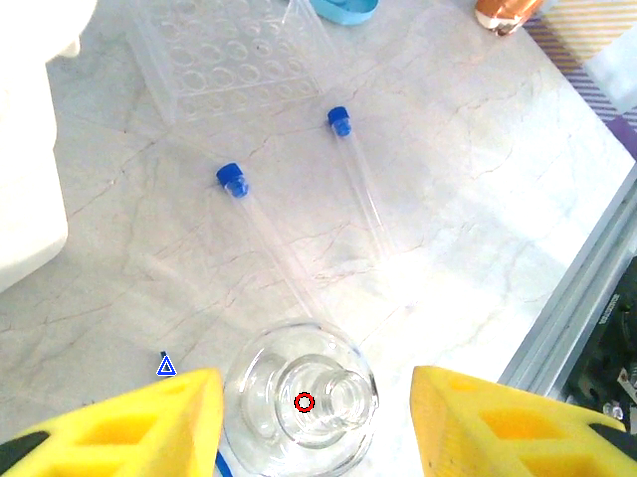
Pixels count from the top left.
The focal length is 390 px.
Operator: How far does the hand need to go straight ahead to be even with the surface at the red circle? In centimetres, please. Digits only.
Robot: 8.7
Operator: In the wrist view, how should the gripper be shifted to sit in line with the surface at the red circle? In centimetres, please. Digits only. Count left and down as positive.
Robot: 0.5, 10.4
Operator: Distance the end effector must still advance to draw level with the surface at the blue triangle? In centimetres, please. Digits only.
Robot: 9.0
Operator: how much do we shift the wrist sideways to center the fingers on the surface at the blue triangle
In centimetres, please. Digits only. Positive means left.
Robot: 7.9
